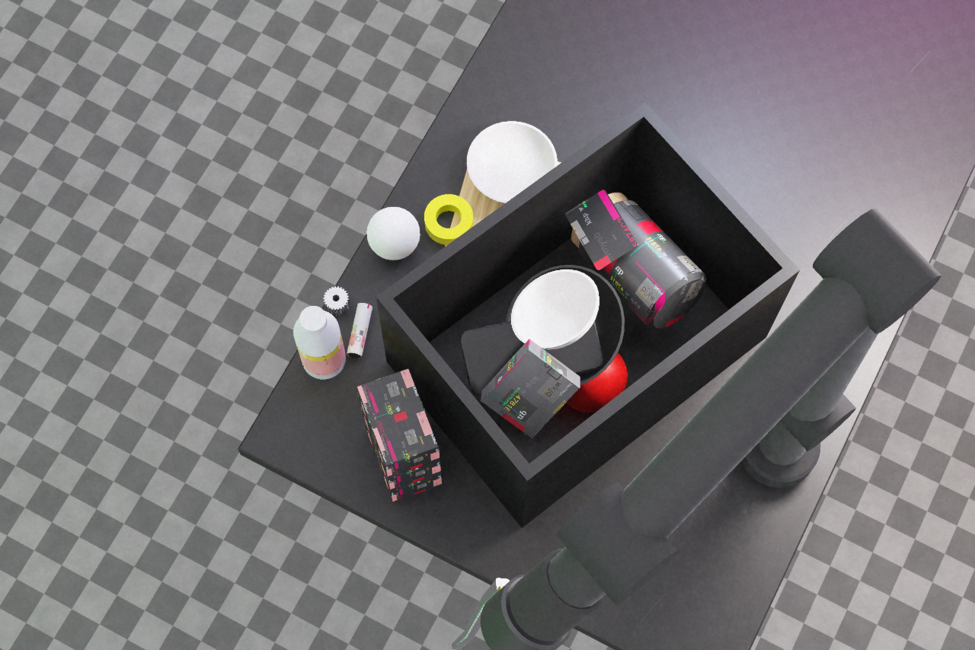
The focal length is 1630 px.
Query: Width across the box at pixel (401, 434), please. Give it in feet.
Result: 0.2
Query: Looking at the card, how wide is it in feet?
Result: 0.2
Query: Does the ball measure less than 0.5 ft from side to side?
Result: yes
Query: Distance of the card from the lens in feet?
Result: 6.1
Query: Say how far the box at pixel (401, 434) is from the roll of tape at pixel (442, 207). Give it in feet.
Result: 1.2
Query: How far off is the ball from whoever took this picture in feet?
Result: 6.4
